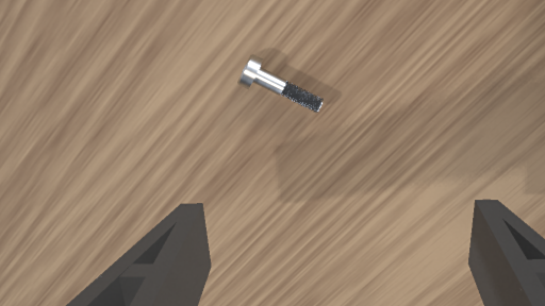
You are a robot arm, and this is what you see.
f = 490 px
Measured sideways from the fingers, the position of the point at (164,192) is 0.04 metres left.
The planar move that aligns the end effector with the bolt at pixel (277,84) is 0.01 metres left and 0.03 metres up.
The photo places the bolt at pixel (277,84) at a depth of 0.11 metres.
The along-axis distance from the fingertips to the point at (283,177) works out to 0.02 metres.
